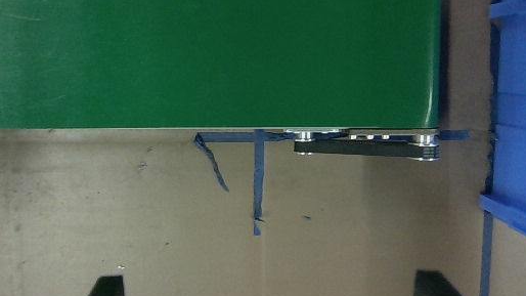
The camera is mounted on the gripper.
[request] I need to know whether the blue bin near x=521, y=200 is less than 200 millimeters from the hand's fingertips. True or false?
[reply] false
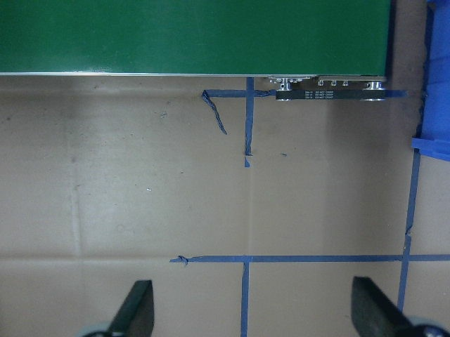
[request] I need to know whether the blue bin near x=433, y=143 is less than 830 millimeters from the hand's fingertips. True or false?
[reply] true
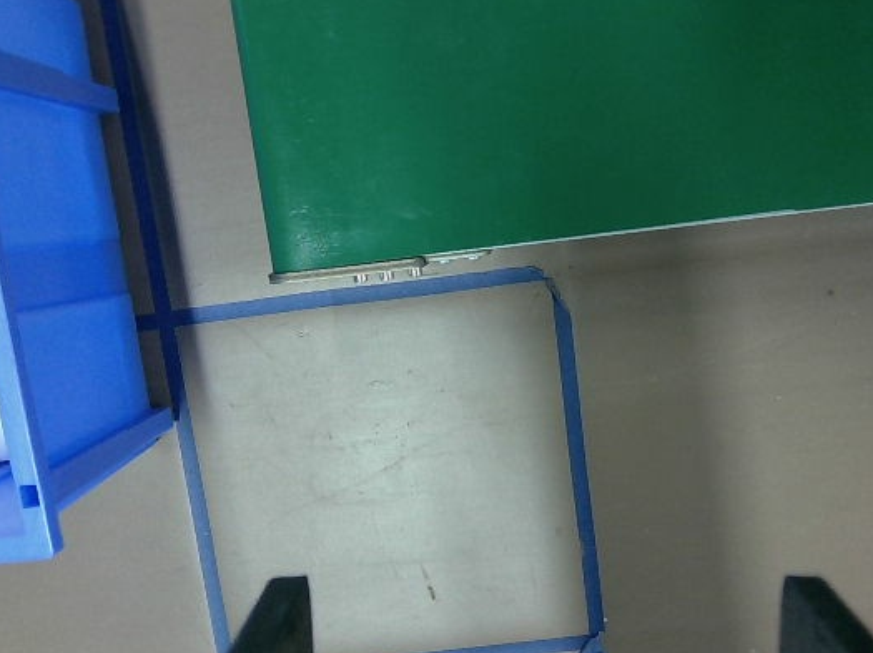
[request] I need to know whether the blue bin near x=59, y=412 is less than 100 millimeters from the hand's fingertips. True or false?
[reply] false
